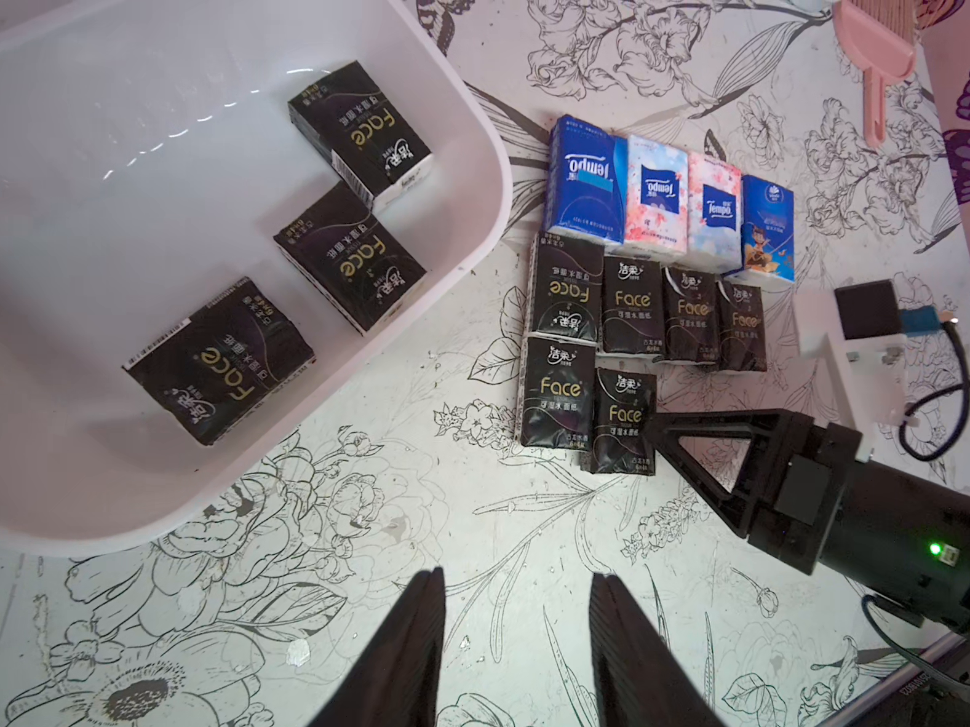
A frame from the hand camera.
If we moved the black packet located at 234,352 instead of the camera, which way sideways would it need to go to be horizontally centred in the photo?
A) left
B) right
B)
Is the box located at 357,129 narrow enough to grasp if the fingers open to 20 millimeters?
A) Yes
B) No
B)
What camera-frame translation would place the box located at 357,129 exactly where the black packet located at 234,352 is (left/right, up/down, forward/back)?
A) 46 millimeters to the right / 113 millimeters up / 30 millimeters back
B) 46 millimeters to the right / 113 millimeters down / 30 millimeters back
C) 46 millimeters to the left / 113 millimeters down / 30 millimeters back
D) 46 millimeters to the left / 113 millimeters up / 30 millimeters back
C)
